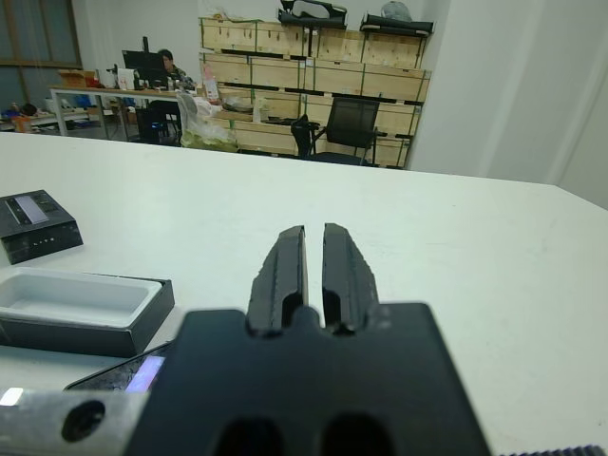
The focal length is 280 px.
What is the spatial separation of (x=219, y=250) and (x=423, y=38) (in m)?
3.497

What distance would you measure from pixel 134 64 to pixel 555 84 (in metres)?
4.138

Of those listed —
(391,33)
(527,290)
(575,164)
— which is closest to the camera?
(527,290)

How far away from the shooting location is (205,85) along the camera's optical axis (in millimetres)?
3060

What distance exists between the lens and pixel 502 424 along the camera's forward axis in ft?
0.480

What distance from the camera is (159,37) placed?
11.725 feet

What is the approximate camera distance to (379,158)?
10.352 ft

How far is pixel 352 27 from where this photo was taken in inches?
112.32

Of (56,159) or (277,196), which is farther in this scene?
(56,159)

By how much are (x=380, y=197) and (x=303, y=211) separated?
15.7 cm

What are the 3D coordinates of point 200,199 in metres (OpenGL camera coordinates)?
(-0.159, 0.062, -0.395)

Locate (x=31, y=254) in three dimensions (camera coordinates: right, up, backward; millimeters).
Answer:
(-238, -9, -232)

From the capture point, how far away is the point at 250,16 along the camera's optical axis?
283.3 centimetres

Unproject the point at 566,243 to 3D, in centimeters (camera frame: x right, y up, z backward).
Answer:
(33.4, 0.0, -36.8)

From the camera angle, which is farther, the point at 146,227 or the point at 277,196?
the point at 277,196

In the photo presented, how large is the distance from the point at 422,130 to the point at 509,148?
823 millimetres

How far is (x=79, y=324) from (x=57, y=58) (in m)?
5.862

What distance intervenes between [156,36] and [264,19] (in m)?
1.745

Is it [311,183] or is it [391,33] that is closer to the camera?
[311,183]

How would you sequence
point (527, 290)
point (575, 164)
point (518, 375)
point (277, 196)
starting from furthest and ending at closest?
1. point (575, 164)
2. point (277, 196)
3. point (527, 290)
4. point (518, 375)

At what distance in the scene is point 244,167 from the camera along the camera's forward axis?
22.49 inches

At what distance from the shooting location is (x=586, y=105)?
1.785 meters

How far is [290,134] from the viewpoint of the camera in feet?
9.527
